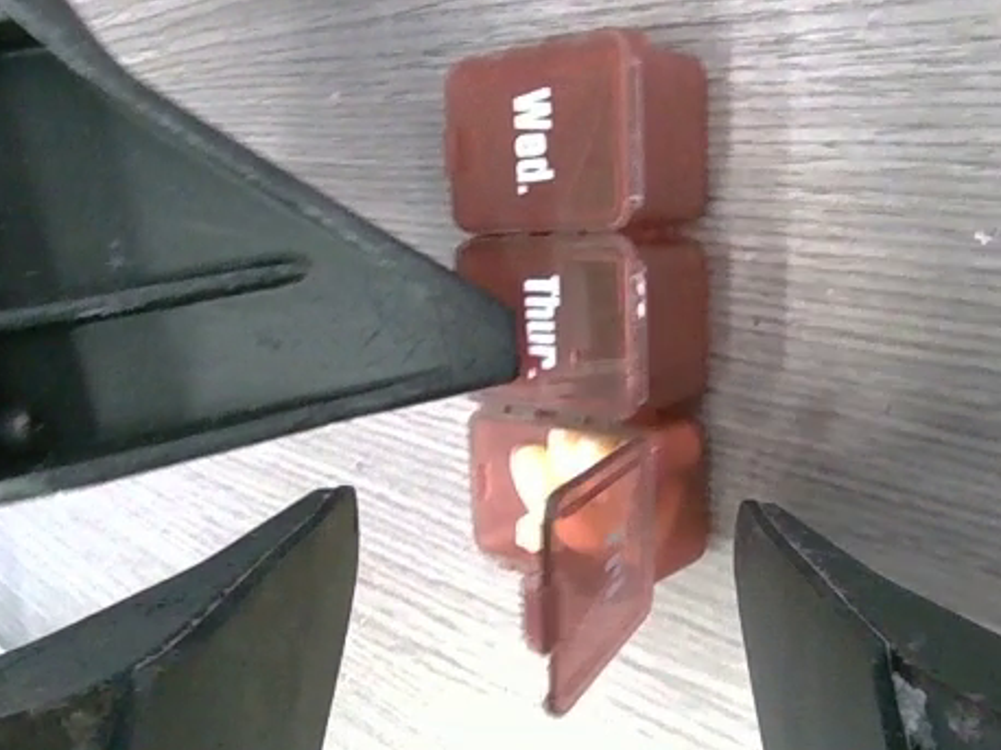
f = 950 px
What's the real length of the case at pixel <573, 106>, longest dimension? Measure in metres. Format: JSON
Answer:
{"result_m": 0.042}
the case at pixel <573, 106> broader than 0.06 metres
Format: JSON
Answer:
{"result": false}
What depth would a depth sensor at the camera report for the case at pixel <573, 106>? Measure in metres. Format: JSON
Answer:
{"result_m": 0.138}
